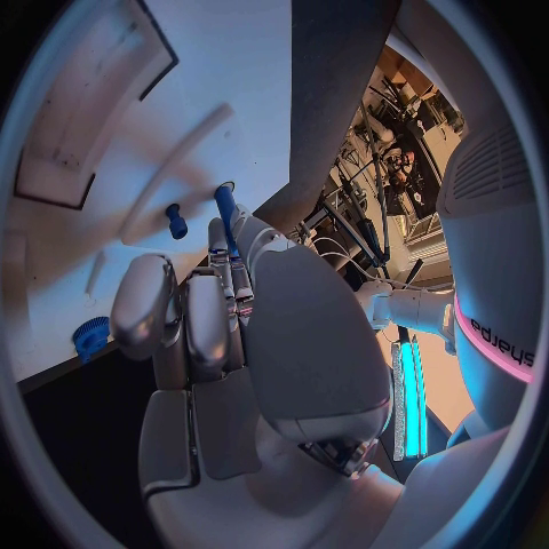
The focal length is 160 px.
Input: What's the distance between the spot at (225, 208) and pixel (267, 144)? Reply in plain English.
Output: It comes to 64 millimeters.
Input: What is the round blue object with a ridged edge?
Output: A blue gear
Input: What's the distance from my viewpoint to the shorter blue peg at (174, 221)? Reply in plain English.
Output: Estimated at 101 millimeters.
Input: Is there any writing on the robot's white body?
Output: Yes
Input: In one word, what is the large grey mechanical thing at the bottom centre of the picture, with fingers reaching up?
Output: Hand
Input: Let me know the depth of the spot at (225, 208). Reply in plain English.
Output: Estimated at 129 millimeters.
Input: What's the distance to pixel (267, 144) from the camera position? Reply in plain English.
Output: Maybe 127 millimeters.
